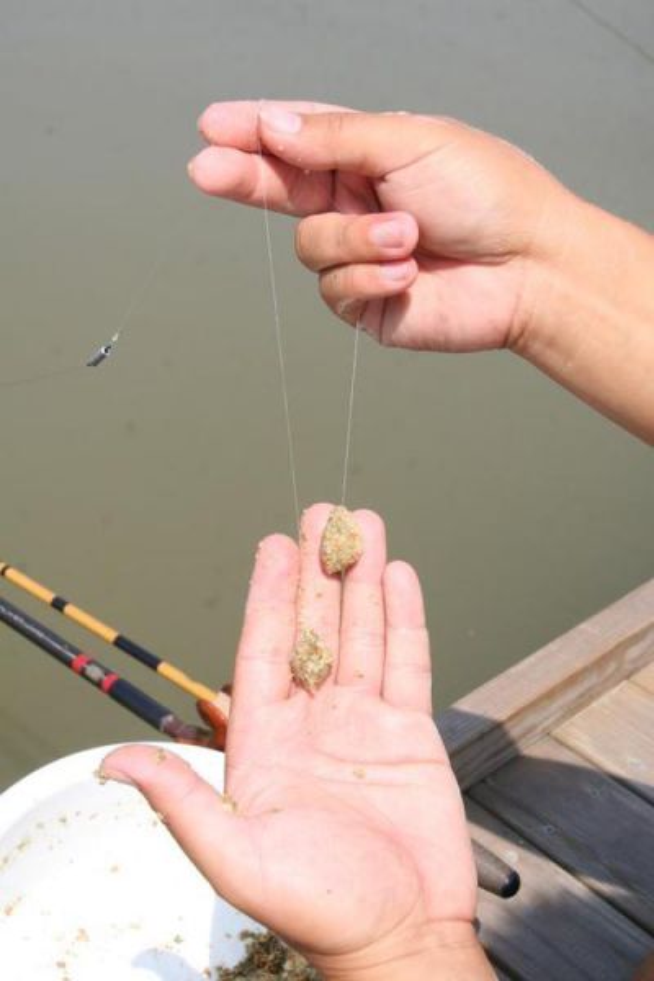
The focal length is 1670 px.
<question>Identify the one closer to the camera: the dough bait ball at pixel 340,542 or the spot at 558,672. Tell me briefly.</question>
<answer>The dough bait ball at pixel 340,542 sits closer.</answer>
<question>So is the spot at 553,680 further from the camera than 400 millimetres, would you say?</question>
<answer>Yes.</answer>
<question>Compare the depth of the spot at 345,780 and the spot at 517,841. Which is farther? Tell me briefly.</question>
<answer>The spot at 517,841, I'd say.</answer>
<question>How far are the dough bait ball at pixel 340,542 and the spot at 345,780 from each other? Tell me briefly.</question>
<answer>110 millimetres</answer>
